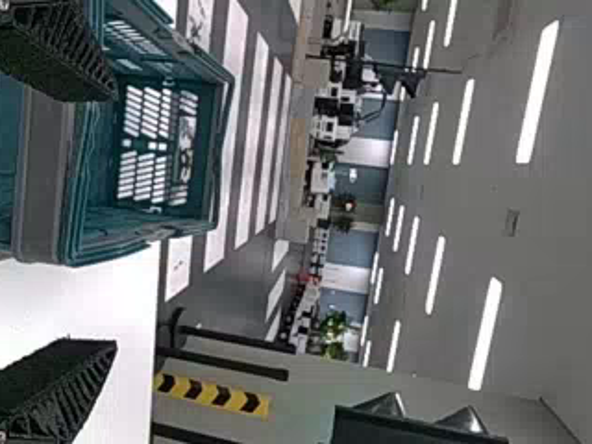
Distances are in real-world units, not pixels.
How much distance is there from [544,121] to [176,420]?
3.88 m

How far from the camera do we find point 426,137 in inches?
351.64

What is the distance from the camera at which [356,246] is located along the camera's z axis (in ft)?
43.53

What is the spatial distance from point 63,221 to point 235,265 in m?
4.24

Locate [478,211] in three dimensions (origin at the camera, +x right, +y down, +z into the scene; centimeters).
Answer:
(222.7, -12.6, 508.2)

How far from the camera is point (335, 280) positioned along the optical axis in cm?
1351.0

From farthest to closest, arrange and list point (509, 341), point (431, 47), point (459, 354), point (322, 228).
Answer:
point (322, 228) → point (431, 47) → point (459, 354) → point (509, 341)

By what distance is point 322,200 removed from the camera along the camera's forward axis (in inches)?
445.52

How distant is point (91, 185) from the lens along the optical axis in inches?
19.93

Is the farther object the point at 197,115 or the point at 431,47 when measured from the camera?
the point at 431,47

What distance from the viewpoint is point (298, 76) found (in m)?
6.35

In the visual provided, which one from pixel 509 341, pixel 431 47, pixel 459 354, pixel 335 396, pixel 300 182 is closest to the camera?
pixel 335 396

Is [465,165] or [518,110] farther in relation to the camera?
[465,165]

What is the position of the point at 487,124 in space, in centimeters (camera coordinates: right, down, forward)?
(241.8, -123.7, 524.3)

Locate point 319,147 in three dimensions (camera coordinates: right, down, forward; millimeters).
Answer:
(556, -1877, 10097)

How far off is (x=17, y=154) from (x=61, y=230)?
61 mm

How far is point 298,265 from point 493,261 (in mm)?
8396

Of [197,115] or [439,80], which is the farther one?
[439,80]

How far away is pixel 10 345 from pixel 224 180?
3220 mm

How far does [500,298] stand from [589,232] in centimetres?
139.5

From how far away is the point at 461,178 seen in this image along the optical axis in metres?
6.03

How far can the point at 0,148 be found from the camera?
0.834ft

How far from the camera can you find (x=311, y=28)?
680.0 cm
